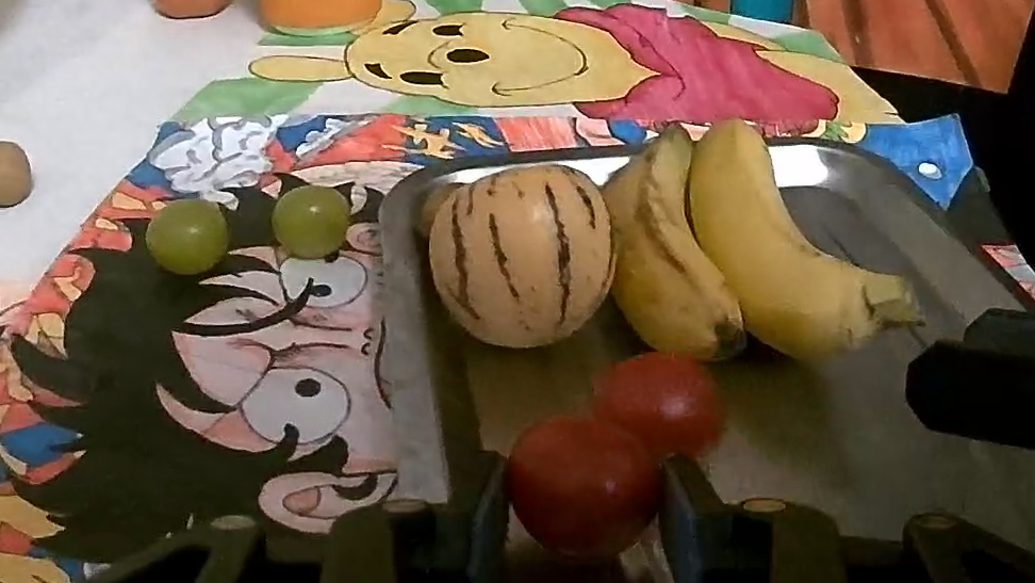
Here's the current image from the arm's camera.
Query: Scrolling through this picture from its lower end, which of the small red fruit @ (584, 483) or the striped round melon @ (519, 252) do you come across first?
Result: the small red fruit
Query: Which side of the image centre has room free of the metal tray @ (832, 435), right or left?
Result: left
